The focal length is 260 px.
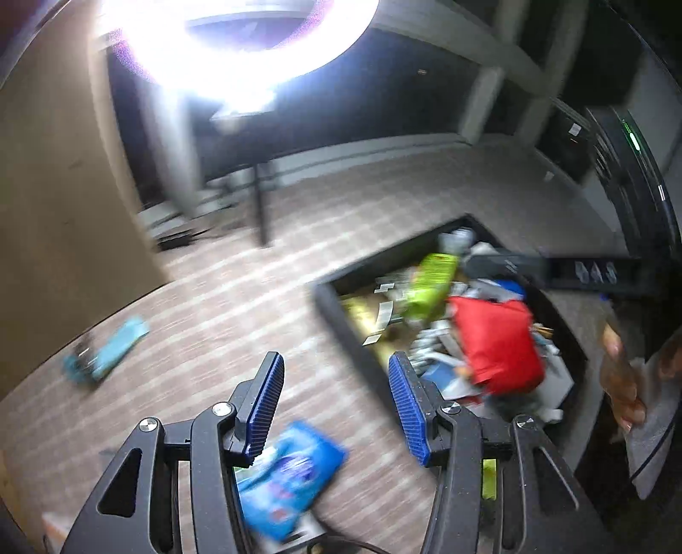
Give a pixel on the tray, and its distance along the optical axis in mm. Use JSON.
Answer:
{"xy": [341, 314], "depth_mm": 287}

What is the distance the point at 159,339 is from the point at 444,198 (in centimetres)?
56.3

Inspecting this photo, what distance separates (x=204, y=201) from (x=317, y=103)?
0.28m

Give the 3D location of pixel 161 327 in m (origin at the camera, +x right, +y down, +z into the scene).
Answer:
(-0.215, 0.047, 0.264)

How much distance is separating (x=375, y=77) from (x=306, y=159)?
0.810 ft

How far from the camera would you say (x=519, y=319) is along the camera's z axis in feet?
0.79

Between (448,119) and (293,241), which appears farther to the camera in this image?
(448,119)

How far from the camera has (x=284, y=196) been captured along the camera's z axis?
16.52 inches

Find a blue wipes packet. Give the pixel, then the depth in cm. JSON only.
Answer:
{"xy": [289, 480], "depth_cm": 19.4}

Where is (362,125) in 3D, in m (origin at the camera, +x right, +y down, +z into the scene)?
(0.055, -0.368, 0.511)

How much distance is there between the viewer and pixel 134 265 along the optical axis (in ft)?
0.83

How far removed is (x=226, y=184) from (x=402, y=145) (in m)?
0.44

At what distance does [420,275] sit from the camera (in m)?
0.35

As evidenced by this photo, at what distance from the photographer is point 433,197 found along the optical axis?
1.621 ft

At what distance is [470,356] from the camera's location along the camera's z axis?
0.24 metres

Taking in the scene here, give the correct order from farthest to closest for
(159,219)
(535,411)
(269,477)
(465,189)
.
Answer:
(465,189) > (159,219) > (535,411) > (269,477)

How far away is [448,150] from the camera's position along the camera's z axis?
668 mm

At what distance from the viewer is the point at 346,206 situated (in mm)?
428

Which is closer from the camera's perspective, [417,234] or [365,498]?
[365,498]

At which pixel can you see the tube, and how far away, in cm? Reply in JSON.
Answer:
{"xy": [431, 289], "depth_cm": 32.4}
